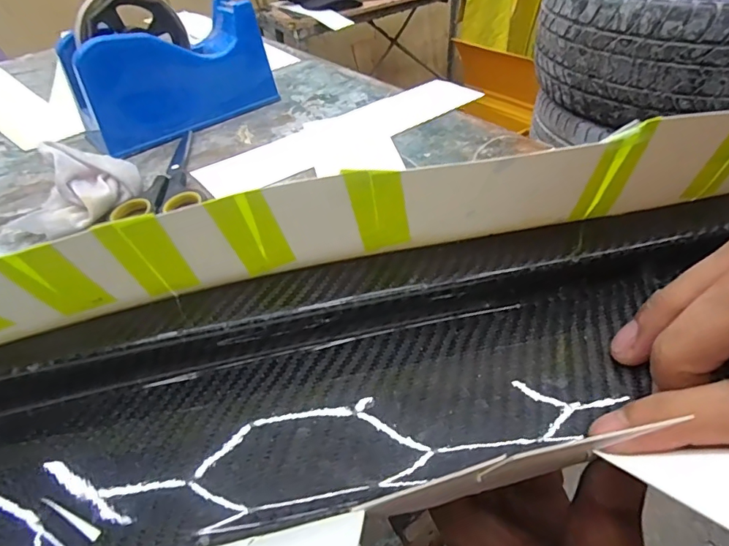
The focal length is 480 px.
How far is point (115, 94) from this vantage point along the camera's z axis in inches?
14.68

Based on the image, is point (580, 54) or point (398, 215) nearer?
point (398, 215)

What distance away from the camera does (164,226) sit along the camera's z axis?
15.2 centimetres

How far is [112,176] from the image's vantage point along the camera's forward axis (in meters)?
0.32

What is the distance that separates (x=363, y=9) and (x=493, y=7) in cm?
50.7

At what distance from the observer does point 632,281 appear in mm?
198

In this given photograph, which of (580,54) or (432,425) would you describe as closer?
(432,425)

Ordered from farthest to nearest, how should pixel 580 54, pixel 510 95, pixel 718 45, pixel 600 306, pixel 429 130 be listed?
pixel 510 95 > pixel 580 54 > pixel 718 45 > pixel 429 130 > pixel 600 306

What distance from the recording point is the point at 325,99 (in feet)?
1.47

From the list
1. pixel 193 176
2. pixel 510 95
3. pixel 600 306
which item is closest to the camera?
pixel 600 306

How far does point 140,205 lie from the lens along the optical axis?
0.32 metres

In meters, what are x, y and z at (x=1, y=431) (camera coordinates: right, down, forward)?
(-0.129, 0.057, 0.177)

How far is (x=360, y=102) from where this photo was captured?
43.9 centimetres

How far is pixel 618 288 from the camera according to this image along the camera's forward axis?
0.20 meters

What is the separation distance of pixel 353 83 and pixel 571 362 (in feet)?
1.26

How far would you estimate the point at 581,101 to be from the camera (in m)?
0.95

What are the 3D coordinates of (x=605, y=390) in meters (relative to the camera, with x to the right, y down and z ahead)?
(0.082, 0.040, 0.161)

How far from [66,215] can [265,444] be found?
0.23m

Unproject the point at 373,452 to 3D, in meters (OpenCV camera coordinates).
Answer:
(0.003, 0.056, 0.152)

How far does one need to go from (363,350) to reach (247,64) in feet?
1.10

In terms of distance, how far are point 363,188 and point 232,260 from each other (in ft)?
0.18

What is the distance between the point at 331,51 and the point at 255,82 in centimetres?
140.0

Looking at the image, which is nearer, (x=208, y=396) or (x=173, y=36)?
(x=208, y=396)
